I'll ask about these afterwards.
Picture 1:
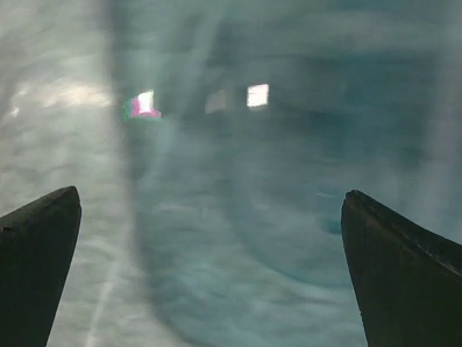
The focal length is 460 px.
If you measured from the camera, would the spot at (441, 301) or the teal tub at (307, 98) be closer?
spot at (441, 301)
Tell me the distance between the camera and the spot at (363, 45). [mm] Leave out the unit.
160
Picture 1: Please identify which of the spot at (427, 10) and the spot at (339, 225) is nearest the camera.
spot at (427, 10)
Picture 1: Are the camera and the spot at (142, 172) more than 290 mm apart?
No.
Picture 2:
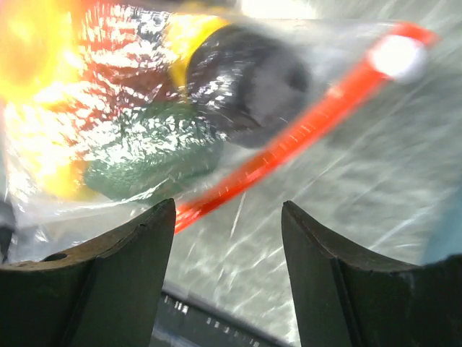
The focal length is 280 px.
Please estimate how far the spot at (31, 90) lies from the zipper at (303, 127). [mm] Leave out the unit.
142
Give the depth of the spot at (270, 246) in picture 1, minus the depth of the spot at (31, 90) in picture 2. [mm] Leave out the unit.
60
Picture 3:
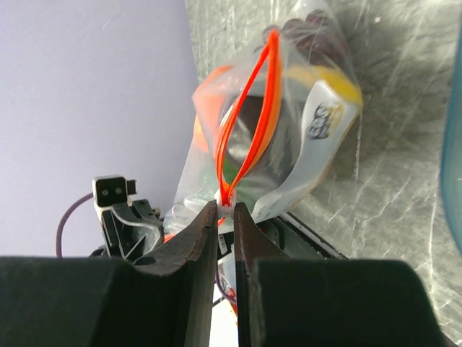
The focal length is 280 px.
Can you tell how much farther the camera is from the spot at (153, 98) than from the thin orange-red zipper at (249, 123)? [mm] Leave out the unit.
521
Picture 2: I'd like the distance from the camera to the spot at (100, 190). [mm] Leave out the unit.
171
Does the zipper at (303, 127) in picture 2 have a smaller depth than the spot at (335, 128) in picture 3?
Yes.
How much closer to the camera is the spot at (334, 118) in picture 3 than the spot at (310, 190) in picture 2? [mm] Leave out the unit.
89
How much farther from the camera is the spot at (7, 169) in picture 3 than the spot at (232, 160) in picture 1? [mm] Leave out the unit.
417
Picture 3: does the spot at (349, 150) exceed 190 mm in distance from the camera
Yes.
